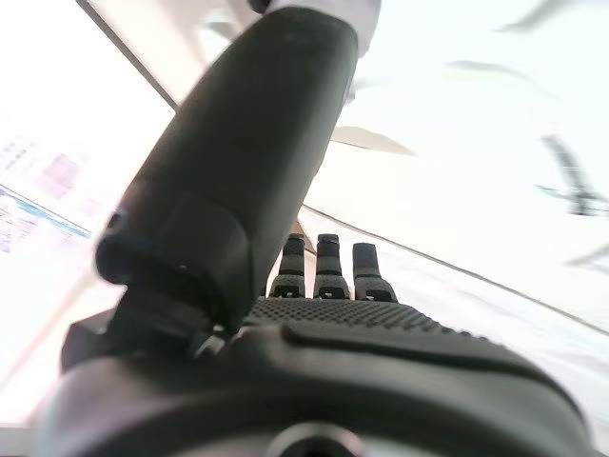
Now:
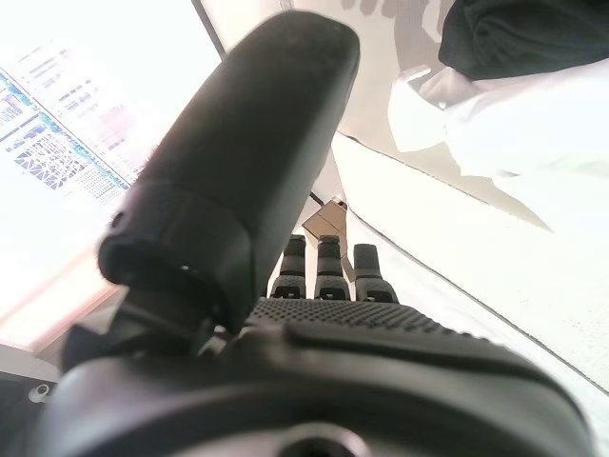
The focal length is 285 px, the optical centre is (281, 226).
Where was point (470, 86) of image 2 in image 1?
hidden
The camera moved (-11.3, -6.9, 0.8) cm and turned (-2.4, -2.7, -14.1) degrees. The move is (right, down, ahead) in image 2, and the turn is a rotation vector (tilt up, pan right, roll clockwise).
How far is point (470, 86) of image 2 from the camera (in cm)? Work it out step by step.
In image 1: hidden, so can't triangulate
Depth by eye ≈ 28.5 cm
